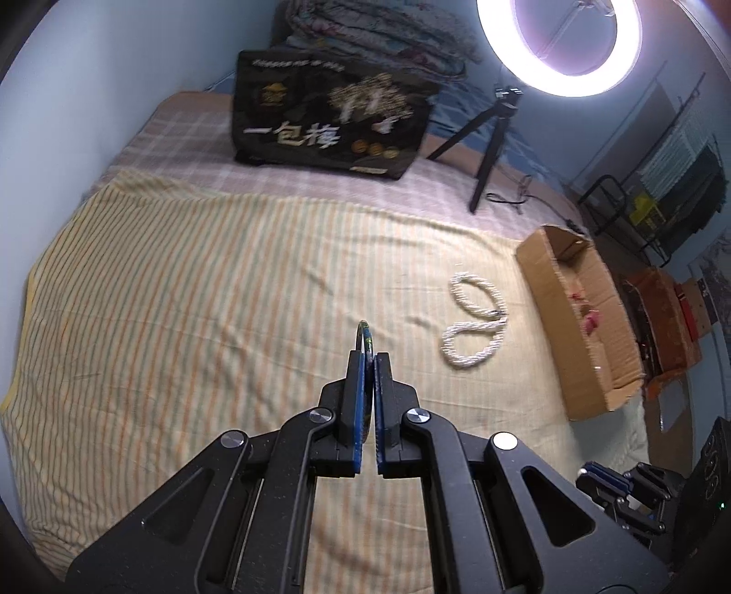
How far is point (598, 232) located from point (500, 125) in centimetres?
177.4

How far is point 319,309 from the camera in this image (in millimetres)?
238

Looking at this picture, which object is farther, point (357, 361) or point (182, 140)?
point (182, 140)

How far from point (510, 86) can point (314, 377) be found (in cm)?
42.5

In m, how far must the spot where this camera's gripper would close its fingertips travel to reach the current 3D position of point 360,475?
0.117

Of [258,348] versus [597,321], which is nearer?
[258,348]

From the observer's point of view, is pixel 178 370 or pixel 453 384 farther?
pixel 453 384

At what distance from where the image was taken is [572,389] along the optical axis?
25.2 cm

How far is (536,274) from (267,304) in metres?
0.320

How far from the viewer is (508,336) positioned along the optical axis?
0.939ft

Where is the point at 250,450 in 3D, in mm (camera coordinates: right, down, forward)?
(-33, 46, 66)

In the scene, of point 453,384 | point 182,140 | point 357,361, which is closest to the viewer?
point 357,361

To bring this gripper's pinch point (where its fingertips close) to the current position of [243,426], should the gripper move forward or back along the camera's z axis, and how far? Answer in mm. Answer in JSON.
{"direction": "forward", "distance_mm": 42}

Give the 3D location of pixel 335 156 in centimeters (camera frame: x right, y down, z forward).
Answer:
(-3.8, -16.3, 32.1)

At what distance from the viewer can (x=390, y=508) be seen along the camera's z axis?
0.169 m

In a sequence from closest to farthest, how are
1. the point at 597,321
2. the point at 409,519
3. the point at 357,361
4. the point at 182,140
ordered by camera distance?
1. the point at 357,361
2. the point at 409,519
3. the point at 597,321
4. the point at 182,140

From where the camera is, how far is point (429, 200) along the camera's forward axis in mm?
368

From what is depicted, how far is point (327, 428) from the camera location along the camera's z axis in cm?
7.5

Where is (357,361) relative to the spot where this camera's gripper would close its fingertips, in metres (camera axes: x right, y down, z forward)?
(-0.003, -0.006, -0.022)

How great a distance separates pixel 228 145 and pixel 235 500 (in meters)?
0.393

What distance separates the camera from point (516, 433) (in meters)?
0.228

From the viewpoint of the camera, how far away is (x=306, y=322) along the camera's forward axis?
229 millimetres

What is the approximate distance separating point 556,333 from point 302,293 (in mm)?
296

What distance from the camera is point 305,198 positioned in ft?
0.966

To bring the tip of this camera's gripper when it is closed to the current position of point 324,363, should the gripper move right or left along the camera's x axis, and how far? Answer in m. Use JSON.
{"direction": "left", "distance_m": 0.033}

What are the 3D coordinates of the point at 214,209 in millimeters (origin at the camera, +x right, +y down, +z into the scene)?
(-156, -81, 251)

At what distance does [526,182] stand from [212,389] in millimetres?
684
